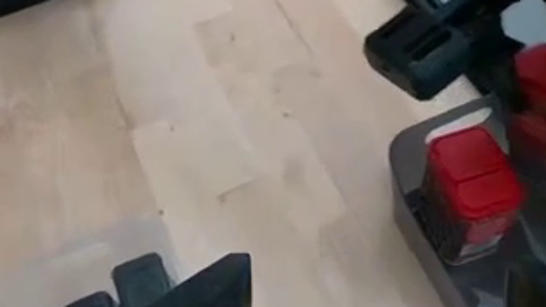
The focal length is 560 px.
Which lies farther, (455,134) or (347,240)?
(347,240)

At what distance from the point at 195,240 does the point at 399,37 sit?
0.819ft

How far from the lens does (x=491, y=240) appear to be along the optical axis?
1.224 feet

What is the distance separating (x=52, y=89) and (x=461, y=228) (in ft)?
1.327

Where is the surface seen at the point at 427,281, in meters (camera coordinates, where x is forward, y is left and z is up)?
(0.411, -0.117, -0.097)

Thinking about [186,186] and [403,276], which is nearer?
[403,276]

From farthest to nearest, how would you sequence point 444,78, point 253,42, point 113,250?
1. point 253,42
2. point 113,250
3. point 444,78

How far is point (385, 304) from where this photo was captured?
406 millimetres

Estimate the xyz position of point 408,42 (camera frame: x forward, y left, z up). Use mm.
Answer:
(274, -67, 55)

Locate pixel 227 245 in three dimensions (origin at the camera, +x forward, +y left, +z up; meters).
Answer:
(0.447, 0.034, -0.073)

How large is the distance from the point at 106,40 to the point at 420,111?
321mm

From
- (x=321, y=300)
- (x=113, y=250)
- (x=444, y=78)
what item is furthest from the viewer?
(x=113, y=250)

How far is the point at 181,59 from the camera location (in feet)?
1.843

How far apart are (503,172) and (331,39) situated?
25.1cm

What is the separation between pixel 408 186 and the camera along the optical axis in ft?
1.269

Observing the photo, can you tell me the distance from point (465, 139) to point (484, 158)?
0.019 metres

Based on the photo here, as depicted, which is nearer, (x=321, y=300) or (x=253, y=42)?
(x=321, y=300)

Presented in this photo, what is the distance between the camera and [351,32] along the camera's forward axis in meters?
0.558

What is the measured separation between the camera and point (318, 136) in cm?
49.5

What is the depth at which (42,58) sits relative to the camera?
0.583 m

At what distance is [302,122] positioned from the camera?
505 mm

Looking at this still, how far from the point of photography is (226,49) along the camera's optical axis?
22.15 inches

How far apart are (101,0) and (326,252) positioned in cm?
37.5
